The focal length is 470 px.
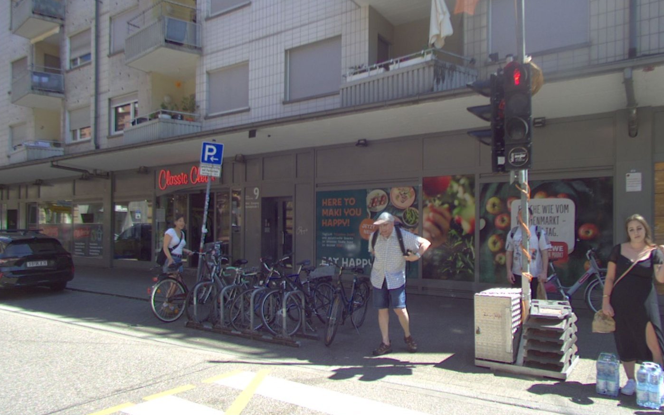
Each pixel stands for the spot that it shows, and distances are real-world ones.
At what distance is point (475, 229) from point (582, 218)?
76.6 inches

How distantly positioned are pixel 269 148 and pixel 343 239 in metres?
3.04

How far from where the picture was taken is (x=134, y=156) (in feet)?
45.7

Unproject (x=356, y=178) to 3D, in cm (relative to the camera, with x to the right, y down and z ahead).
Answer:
(58, -67, 1114)

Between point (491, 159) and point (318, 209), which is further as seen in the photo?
point (318, 209)

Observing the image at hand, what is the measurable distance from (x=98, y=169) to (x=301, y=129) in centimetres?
984

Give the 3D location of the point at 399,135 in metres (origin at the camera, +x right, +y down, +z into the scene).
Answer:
(1.48, -1.52, 10.42)

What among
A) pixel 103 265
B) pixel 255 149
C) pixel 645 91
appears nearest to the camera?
pixel 645 91

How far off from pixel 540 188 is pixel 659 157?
6.08 ft

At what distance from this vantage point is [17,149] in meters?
21.1

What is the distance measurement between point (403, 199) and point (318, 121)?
249 cm

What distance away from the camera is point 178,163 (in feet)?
48.9

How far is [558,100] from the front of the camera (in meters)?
4.74

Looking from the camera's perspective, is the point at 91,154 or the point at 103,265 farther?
the point at 103,265

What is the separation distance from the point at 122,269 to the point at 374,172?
1041 cm

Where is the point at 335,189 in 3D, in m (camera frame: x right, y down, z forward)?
(0.08, -0.42, 11.49)

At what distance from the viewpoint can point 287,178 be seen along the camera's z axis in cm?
1246

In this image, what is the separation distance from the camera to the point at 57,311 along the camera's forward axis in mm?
9129

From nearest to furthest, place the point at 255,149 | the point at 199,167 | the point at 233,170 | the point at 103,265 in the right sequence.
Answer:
the point at 233,170 → the point at 255,149 → the point at 199,167 → the point at 103,265

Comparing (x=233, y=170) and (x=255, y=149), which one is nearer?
(x=233, y=170)

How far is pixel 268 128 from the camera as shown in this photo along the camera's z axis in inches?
409

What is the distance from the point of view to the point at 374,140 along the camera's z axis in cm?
1073

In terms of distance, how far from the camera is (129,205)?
16976 millimetres
